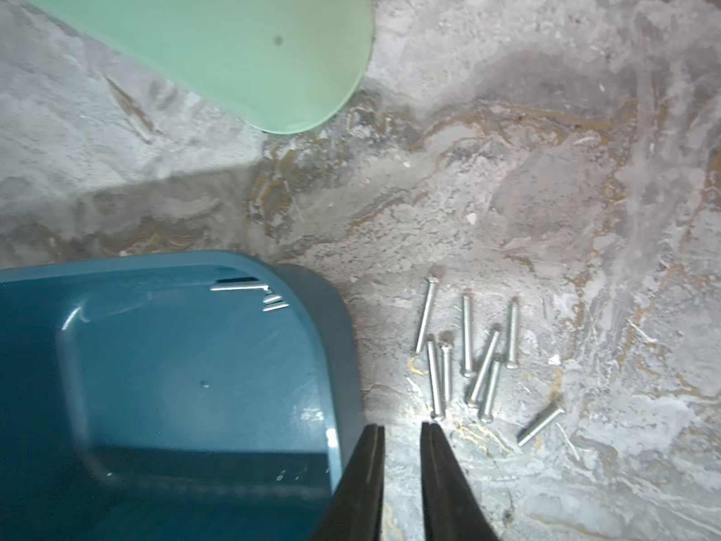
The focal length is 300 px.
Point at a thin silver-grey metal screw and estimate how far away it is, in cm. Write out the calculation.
Pixel: (553, 410)
Opposite edges: (517, 441), (563, 403)
Size in the image = sqrt((563 - 517)^2 + (441 - 403)^2) = 60 px
Real size: about 3.3 cm
Depth = focal length * real size / size in the image = 300 * 3.3 / 60 = 16.5 cm
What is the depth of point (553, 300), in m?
0.165
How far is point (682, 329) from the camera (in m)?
0.156
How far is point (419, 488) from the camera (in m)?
0.187
